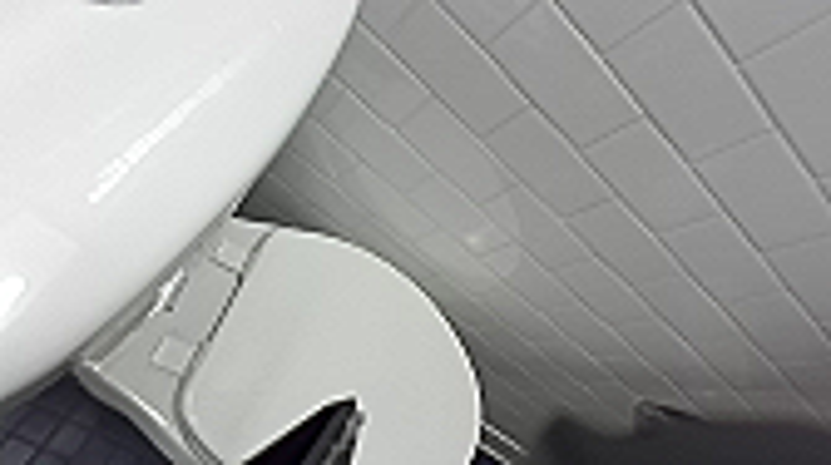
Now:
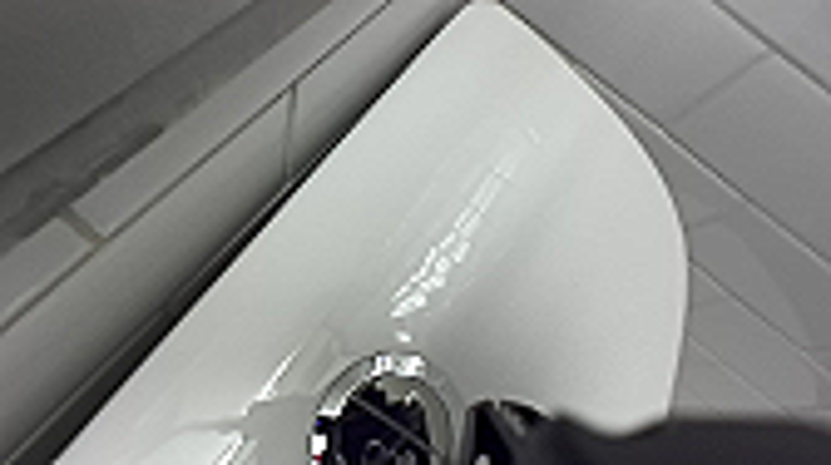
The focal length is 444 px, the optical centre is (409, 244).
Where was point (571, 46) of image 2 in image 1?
out of view
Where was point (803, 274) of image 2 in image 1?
[469, 58]
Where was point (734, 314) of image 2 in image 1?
[437, 113]
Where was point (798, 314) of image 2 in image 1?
[472, 100]
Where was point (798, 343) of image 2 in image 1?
[476, 132]
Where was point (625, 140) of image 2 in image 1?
out of view
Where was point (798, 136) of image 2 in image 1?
out of view
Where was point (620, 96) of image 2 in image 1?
out of view
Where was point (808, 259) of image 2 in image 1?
[469, 43]
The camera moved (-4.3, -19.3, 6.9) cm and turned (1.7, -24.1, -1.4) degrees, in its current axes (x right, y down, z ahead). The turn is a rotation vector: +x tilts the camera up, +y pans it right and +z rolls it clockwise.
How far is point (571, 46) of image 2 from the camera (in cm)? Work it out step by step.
Same point in image 1: out of view, so can't triangulate
Estimated depth ≈ 30.2 cm
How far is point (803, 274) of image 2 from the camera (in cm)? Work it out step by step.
Same point in image 1: (469, 58)
Lens distortion: small
With the camera's turn undone = (469, 58) rotated by (-1.7, 24.1, 1.4) degrees = (687, 48)
Shift in y = 48 − 274 = -226 px
Pixels from centre = 48 − 244 = -196 px
Depth = (focal length × move down − pixels from centre × move ahead) ÷ shift = (444 × (-19.3) − (-196) × 6.9) ÷ (-226) = (-8569.2 − (-1352.4)) ÷ (-226) = -7216.8 ÷ (-226) = 31.9 cm
